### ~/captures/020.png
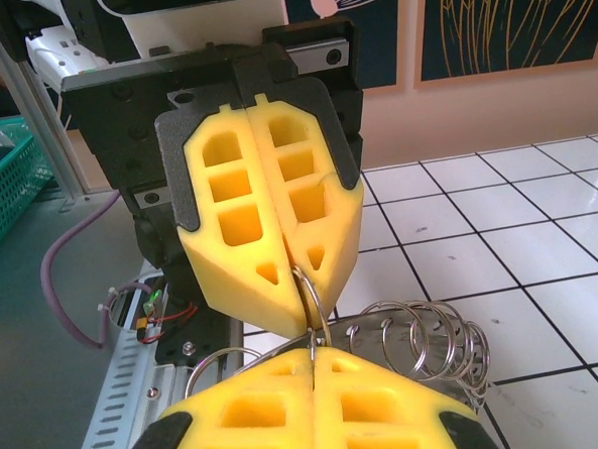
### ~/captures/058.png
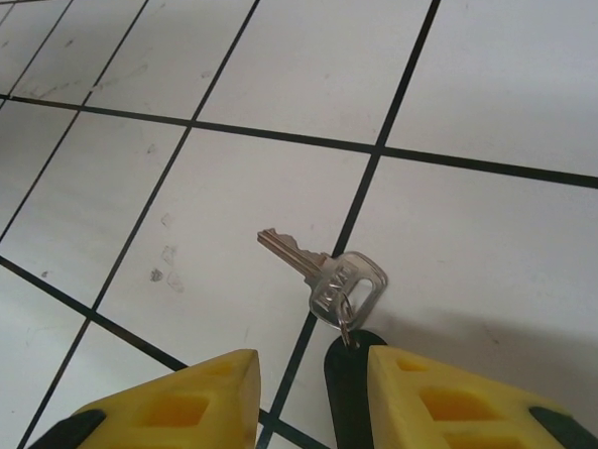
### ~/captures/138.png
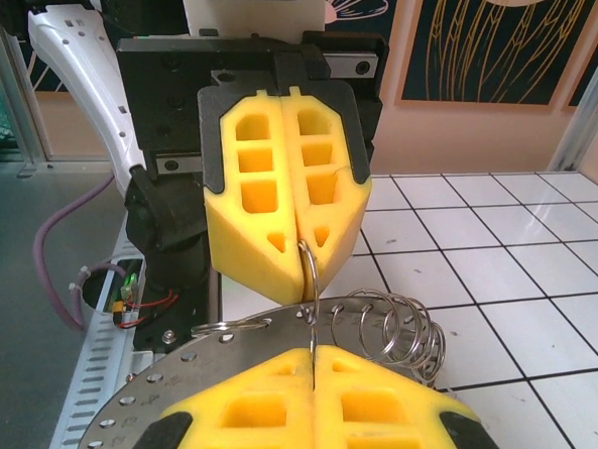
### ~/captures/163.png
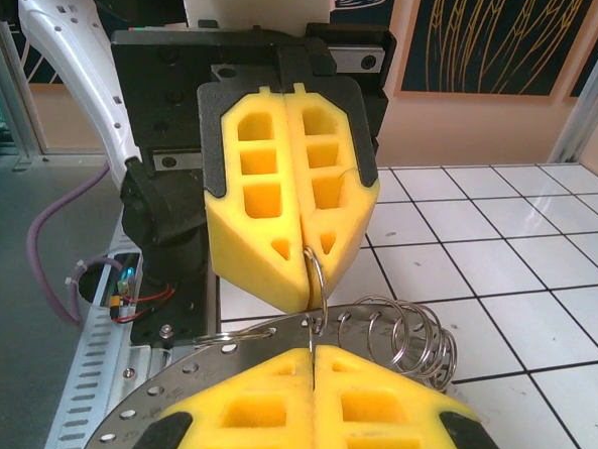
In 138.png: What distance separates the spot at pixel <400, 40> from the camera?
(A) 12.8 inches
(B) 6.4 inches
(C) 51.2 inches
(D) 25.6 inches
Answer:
D
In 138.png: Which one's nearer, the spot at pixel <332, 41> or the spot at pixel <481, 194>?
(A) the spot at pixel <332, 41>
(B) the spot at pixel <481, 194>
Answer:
A
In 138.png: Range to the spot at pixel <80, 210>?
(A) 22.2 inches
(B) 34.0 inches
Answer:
A
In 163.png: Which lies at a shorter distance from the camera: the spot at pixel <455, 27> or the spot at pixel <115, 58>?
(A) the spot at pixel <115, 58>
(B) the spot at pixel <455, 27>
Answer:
A
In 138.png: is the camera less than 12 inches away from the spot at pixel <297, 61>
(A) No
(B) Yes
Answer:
B
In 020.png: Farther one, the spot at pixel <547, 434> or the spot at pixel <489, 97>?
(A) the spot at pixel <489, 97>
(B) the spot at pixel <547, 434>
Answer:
A
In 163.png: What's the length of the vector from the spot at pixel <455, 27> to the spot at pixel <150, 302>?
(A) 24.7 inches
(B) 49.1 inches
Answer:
A
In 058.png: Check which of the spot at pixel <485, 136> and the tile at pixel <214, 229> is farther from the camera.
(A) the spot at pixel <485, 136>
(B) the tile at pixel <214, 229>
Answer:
B
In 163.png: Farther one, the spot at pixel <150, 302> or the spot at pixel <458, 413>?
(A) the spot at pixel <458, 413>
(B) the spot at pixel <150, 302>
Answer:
B
